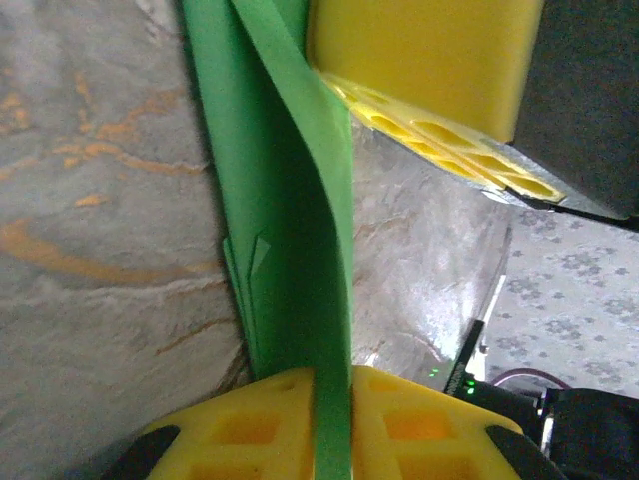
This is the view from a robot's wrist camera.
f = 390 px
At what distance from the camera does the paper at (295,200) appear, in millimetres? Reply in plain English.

The paper at (295,200) is at a depth of 79 millimetres.

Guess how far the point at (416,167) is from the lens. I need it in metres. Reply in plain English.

The point at (416,167) has a depth from the camera of 0.155 metres.

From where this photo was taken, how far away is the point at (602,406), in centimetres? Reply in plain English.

The camera is separated from the point at (602,406) by 28.9 centimetres.

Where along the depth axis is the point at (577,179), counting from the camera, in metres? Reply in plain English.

The point at (577,179) has a depth from the camera of 0.069 metres.

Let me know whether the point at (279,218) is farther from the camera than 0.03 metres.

yes

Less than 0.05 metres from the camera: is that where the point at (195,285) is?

no

